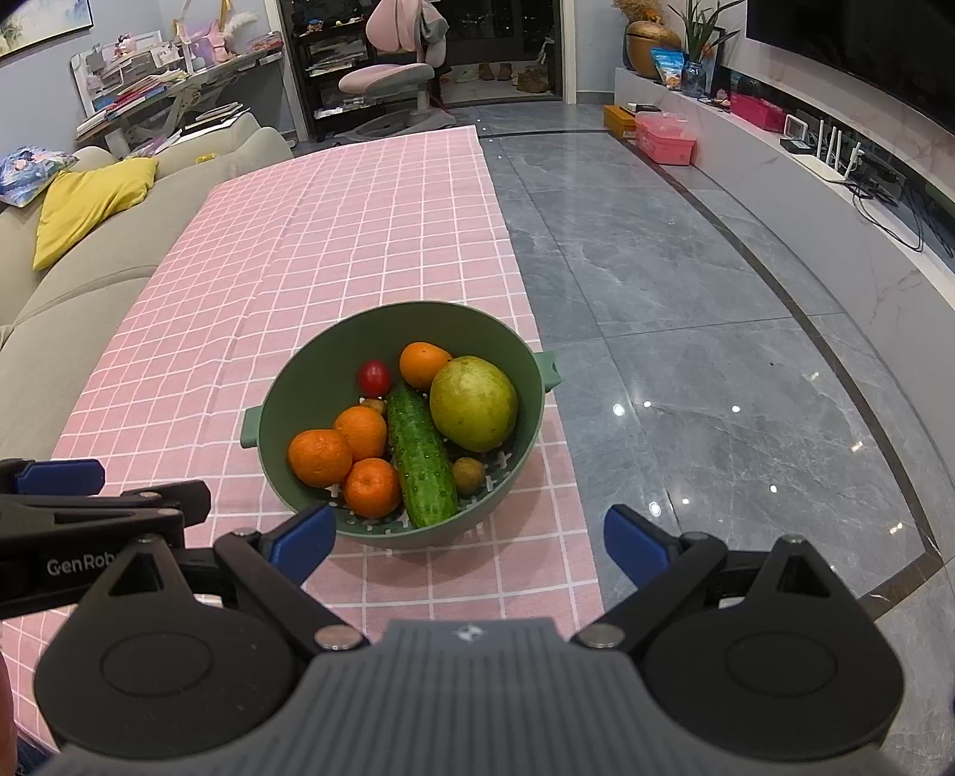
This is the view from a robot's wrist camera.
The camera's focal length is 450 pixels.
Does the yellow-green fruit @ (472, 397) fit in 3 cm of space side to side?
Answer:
No
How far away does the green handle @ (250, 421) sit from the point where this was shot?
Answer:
About 28.7 cm
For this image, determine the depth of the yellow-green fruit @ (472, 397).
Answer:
About 29.8 cm
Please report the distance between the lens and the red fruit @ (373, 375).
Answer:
About 35.7 cm
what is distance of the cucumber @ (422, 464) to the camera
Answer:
About 29.0 cm
